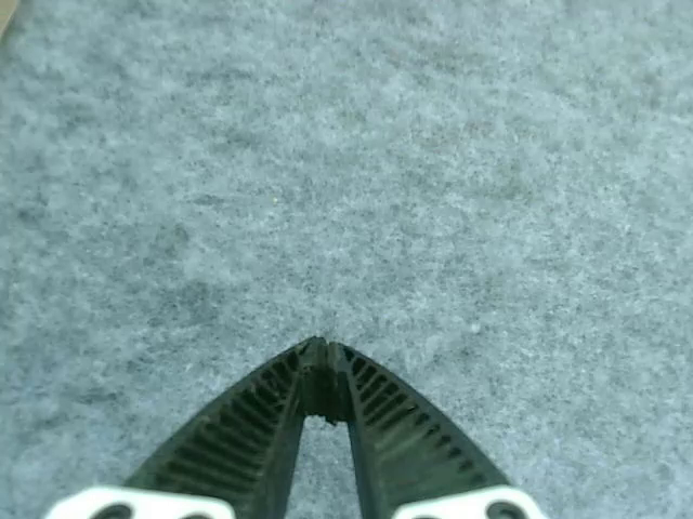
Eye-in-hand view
- Guess how far the surface at column 227, row 502 is from the lens. Report lengths in centimeters.
= 7.4
- Checking: how far is the surface at column 466, row 430 from my camera right now? Report lengths in centimeters.
= 14.3
- So how far away from us is the surface at column 104, row 187 in this picture? Report lengths in centimeters.
= 13.5
- how far is it the surface at column 10, row 469 to the surface at column 128, row 25
Report lengths in centimeters.
= 12.5
- Tell me how far into the scene the surface at column 128, row 25 sits, measured from the camera. Report lengths in centimeters.
= 14.5
- Please tell me the depth of the surface at column 253, row 188 as seen from the camera. Report lengths in centimeters.
= 14.3
